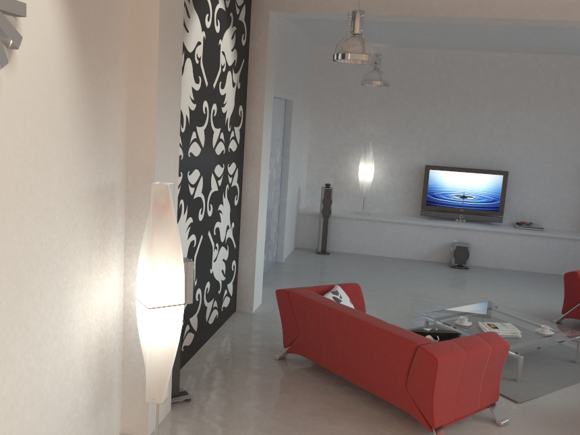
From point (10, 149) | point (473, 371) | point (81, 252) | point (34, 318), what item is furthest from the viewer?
point (473, 371)

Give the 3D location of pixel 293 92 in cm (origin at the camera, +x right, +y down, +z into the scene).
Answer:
(5, -186, 889)

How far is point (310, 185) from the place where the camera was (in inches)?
426

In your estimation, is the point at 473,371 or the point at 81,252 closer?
the point at 81,252

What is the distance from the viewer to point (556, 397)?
201 inches

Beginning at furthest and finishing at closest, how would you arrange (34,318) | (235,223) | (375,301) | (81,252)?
(375,301) → (235,223) → (81,252) → (34,318)

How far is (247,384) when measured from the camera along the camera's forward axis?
4989 mm

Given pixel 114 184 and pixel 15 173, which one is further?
pixel 114 184

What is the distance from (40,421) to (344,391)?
8.38ft

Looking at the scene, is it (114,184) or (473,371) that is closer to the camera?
(114,184)

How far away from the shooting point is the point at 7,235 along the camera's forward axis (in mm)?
2742

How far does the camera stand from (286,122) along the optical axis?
8943 millimetres

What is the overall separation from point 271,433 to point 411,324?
2941 millimetres

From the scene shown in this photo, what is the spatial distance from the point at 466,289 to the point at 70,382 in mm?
6199

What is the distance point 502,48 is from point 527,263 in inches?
136

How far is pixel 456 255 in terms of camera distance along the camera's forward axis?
31.4 ft

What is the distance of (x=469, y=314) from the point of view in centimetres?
628

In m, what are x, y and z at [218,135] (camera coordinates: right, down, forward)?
(-0.67, -0.76, 5.61)

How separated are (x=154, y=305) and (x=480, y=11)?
437cm

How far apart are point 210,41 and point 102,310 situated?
2.60m

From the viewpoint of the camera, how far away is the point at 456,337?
4443 mm

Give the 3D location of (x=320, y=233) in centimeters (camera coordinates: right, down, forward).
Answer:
(50, 27, 995)

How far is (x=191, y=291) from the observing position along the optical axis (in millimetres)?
4477
